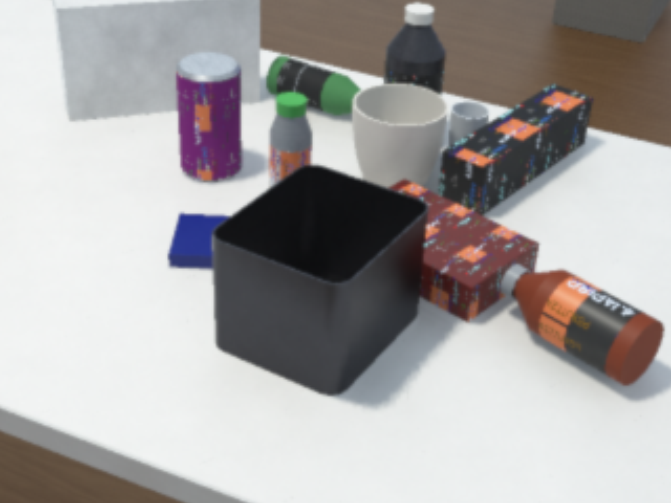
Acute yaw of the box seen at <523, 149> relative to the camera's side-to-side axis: 51°
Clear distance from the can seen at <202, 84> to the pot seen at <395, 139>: 12 cm
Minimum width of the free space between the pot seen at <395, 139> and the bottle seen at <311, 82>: 7 cm
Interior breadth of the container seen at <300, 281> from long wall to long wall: 13 cm
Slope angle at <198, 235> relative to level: 0°
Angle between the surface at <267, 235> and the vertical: 0°
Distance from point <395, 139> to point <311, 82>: 21 cm
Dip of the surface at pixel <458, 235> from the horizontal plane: 0°
